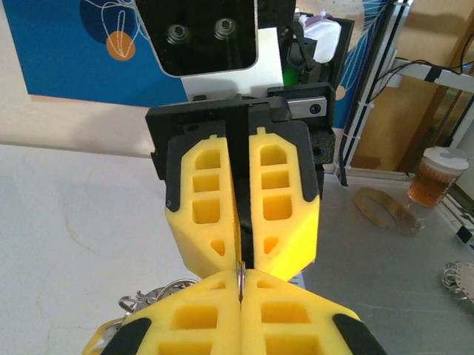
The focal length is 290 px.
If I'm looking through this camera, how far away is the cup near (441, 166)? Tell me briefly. Relative to the camera, the cup near (441, 166) sits at a depth of 64 centimetres.
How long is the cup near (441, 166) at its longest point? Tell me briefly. The longest measurement of the cup near (441, 166) is around 14 centimetres.
